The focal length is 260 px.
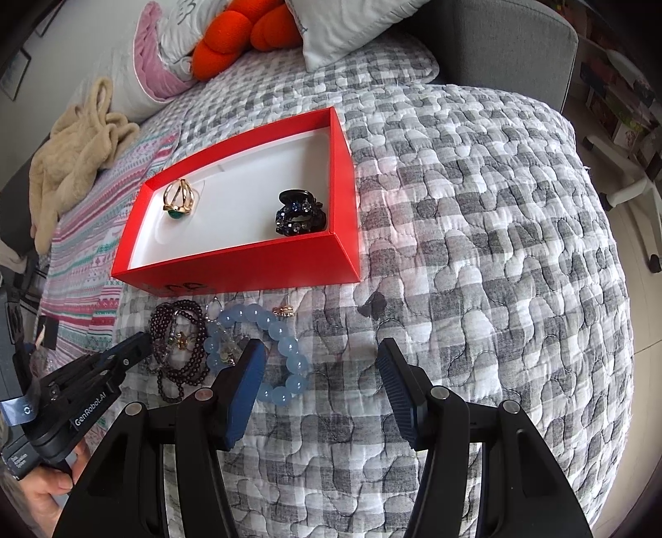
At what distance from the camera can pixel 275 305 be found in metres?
0.159

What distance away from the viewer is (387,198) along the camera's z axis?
0.524 ft

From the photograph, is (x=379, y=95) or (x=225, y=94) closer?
(x=379, y=95)

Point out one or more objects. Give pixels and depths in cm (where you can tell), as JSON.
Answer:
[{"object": "dark red bead bracelet", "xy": [178, 343]}, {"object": "small earring", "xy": [285, 311], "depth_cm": 15.3}, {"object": "red box", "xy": [232, 269], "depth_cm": 13.1}, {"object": "orange cushion", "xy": [244, 37]}, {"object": "pale blue bead bracelet", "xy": [269, 352]}, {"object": "dark hair clip", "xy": [299, 217], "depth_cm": 11.3}]

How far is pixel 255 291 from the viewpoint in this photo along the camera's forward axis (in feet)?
0.548

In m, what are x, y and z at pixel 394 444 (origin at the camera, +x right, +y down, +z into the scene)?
(0.037, 0.085, 0.108)

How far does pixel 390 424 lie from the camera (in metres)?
0.113

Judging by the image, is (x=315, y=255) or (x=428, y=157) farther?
(x=428, y=157)

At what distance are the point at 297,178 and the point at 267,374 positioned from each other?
0.118 m

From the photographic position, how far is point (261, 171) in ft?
0.499

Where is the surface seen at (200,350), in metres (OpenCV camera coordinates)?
(-0.087, 0.050, 0.160)

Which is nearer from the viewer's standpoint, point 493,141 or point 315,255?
point 315,255

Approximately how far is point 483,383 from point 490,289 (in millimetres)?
52

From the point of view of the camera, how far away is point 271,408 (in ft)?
0.443

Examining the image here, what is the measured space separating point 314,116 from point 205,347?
0.550ft

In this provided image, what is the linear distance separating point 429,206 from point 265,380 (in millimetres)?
150

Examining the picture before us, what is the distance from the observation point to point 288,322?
152mm

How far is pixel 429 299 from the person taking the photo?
0.425ft
